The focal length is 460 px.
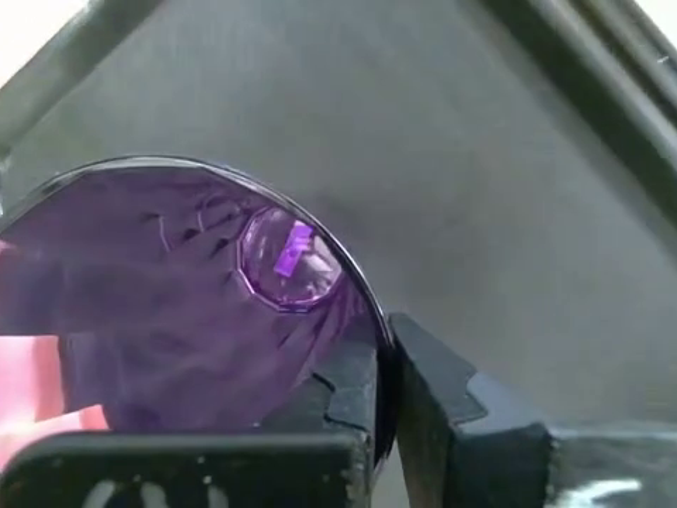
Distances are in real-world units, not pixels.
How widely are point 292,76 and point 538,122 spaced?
0.147 meters

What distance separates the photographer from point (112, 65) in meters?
0.288

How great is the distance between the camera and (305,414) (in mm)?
61

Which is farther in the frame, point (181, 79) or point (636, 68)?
point (181, 79)

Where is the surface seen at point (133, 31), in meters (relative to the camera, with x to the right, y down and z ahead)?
(-0.129, -0.140, 0.286)

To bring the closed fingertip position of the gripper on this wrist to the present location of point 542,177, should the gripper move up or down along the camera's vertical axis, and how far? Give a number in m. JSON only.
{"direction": "up", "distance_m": 0.063}

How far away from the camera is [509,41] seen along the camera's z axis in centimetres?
26.2

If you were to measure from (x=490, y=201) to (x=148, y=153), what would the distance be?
213 mm

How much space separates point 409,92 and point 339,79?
0.140ft

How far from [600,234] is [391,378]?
0.225 meters

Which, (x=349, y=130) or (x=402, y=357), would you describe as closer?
(x=402, y=357)

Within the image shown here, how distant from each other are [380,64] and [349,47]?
2.1cm

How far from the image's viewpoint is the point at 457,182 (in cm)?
27.0

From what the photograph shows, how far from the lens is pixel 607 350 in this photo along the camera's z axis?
0.873 feet

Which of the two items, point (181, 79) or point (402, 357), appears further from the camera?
point (181, 79)

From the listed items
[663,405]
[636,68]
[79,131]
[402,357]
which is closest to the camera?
[402,357]

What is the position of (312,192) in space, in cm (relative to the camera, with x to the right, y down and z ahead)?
(-1.6, -3.7, 27.9)

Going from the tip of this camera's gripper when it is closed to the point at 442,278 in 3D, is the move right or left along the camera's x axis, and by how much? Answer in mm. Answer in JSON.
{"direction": "right", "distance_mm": 51}

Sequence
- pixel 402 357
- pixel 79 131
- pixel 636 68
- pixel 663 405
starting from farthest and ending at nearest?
pixel 79 131 → pixel 663 405 → pixel 636 68 → pixel 402 357

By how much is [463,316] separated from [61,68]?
29.0cm

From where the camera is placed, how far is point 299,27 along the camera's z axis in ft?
0.901

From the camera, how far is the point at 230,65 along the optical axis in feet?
0.920

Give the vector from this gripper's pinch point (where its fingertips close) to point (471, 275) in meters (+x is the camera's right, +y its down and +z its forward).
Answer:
(0.069, -0.006, 0.163)

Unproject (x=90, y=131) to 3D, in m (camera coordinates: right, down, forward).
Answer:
(-0.159, -0.078, 0.292)

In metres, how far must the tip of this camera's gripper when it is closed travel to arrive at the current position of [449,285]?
0.174

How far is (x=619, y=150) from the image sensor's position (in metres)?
0.255

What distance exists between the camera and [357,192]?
27.7 centimetres
